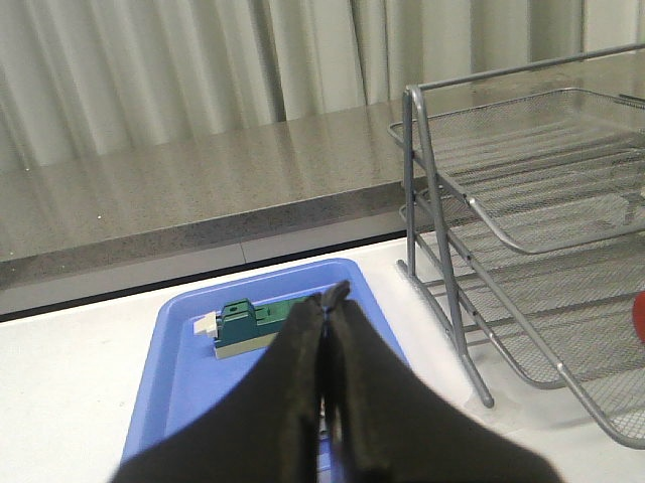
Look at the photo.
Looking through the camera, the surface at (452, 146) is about 630 mm away.
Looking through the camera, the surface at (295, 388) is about 77 mm away.
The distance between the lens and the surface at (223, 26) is 1200 mm.
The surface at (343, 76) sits 1248 mm from the camera.
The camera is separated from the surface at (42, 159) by 1248 mm.
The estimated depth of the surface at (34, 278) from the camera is 723 mm.
